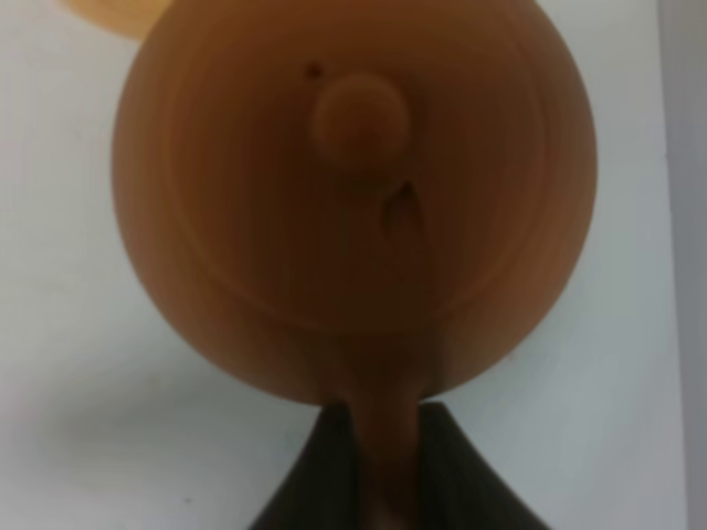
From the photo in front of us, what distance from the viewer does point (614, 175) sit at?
0.27 m

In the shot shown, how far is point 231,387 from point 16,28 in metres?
0.11

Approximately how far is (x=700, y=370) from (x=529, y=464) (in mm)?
121

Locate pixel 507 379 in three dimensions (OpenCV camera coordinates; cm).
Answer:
(6.0, 4.2, 25.5)

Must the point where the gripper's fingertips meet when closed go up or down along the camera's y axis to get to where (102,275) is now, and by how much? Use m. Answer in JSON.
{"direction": "up", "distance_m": 0.029}

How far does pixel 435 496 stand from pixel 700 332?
0.931ft

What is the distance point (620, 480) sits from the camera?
312 millimetres

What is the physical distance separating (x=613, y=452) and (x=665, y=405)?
0.04 m

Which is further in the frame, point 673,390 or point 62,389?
point 673,390

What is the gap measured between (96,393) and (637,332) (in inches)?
9.05

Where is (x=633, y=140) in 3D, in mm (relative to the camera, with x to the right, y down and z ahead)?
(115, -52, 273)

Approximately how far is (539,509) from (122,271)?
201mm

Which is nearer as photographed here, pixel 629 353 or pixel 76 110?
pixel 76 110

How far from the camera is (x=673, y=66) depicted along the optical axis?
28.0cm

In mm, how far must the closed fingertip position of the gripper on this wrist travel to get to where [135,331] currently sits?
87

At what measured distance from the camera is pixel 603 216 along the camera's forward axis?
0.27 m

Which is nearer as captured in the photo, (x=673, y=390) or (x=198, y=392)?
(x=198, y=392)

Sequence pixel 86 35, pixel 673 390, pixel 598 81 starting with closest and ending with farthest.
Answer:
pixel 86 35 → pixel 598 81 → pixel 673 390

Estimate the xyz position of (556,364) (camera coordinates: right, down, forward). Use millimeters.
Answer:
(83, 38, 270)

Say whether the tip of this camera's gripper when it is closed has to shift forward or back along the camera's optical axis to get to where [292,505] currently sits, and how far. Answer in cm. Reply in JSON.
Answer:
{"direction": "back", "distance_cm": 3.5}

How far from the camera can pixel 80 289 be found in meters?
0.17

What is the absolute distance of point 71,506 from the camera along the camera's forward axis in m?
0.18

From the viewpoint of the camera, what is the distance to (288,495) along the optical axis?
8.7 centimetres

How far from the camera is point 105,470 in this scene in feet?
0.59

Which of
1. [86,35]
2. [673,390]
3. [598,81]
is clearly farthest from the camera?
[673,390]

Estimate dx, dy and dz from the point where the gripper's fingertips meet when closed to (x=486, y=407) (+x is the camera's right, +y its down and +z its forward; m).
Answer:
(0.047, 0.022, 0.133)

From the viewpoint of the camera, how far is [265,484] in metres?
0.21
